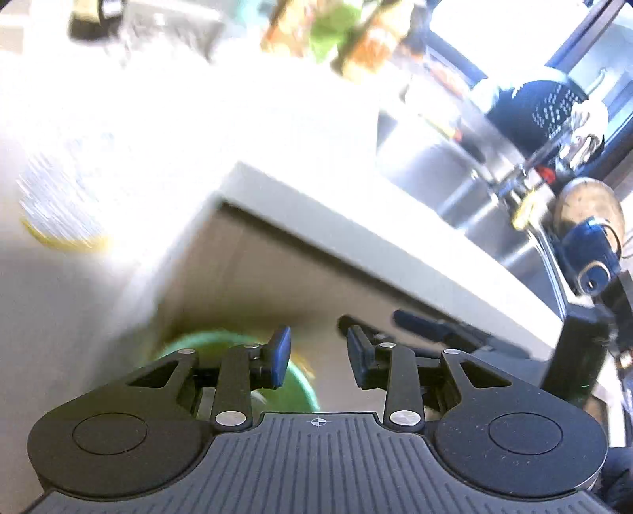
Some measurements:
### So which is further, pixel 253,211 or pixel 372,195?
pixel 372,195

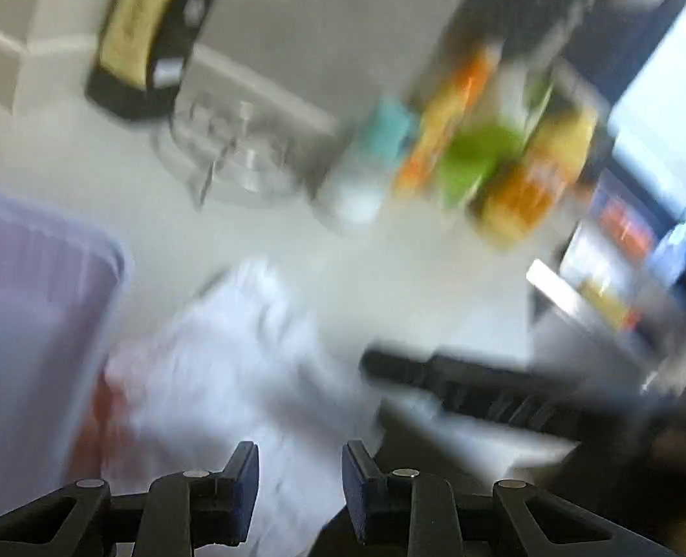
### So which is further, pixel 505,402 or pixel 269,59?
pixel 269,59

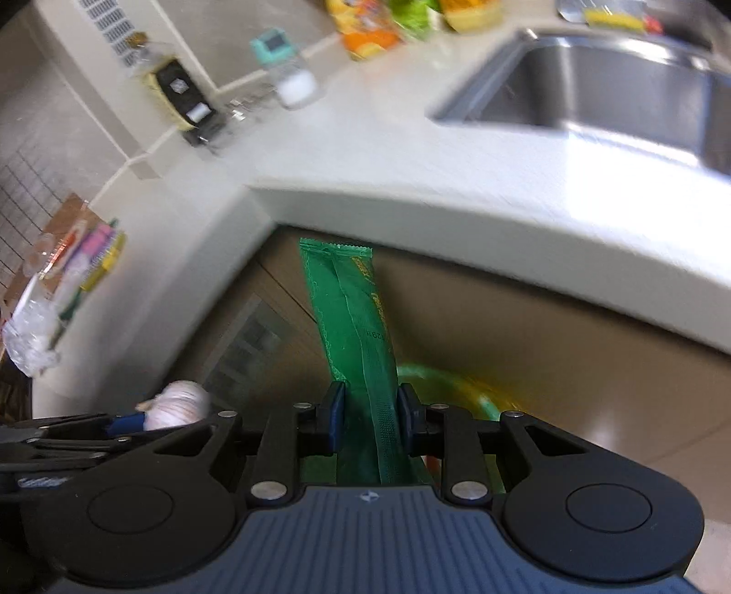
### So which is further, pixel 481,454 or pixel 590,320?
pixel 590,320

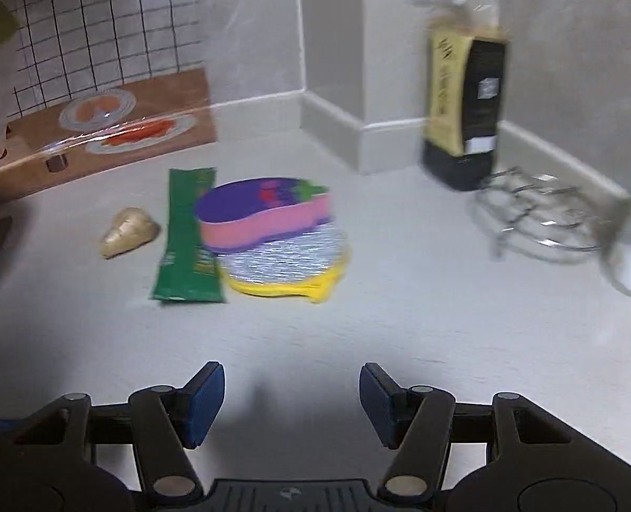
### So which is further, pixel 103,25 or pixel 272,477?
pixel 103,25

